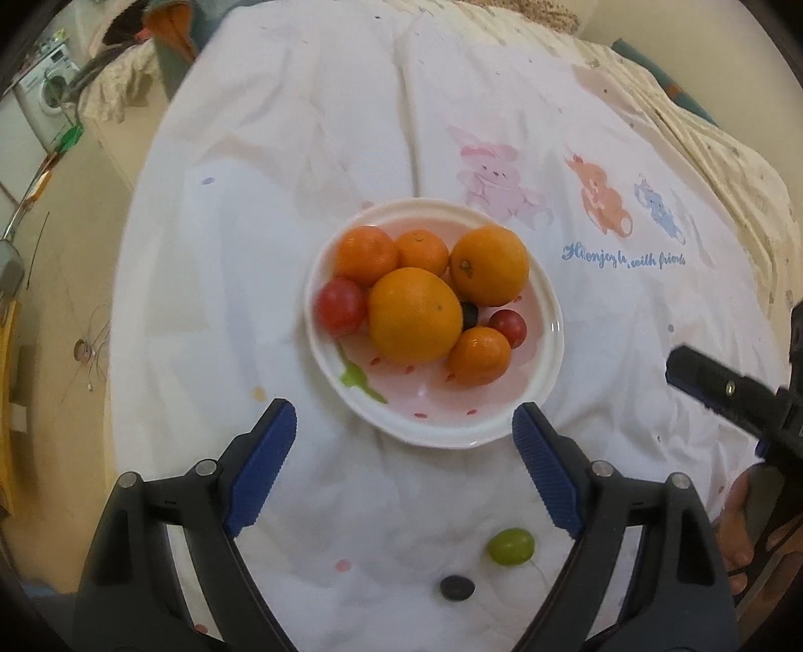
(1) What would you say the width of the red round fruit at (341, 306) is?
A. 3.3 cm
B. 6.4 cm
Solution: A
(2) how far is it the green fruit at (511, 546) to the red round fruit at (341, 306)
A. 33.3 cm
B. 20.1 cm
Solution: B
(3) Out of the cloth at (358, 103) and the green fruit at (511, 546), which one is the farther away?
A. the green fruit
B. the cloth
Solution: B
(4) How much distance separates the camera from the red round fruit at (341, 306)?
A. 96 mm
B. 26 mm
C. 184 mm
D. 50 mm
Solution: C
